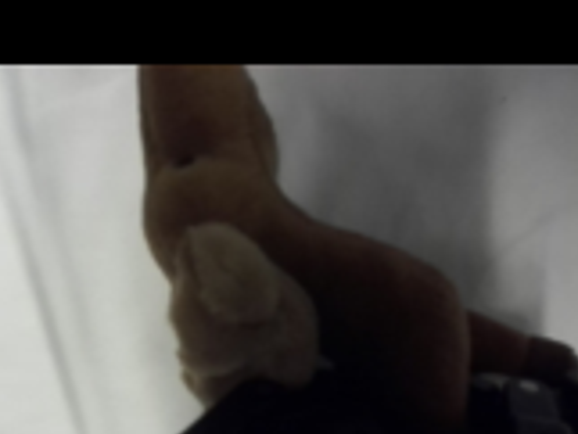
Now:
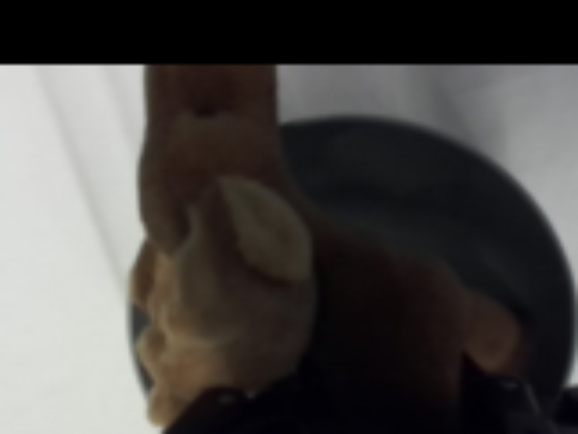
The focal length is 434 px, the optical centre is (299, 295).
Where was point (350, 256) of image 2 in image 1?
moved
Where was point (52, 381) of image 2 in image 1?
out of view
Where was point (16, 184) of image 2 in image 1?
out of view
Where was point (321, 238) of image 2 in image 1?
moved
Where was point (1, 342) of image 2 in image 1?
out of view
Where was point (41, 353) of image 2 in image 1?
out of view
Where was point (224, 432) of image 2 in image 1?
on the gripper
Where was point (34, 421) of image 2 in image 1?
out of view
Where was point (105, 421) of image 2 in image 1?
out of view
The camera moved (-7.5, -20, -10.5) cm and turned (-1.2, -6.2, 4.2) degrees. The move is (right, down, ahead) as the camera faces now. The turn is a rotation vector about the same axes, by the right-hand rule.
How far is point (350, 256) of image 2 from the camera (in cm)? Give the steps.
In image 1: it moved, so can't triangulate
Estimated depth ≈ 11.7 cm
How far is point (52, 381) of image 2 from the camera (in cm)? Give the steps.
In image 1: out of view, so can't triangulate
Estimated depth ≈ 26.9 cm
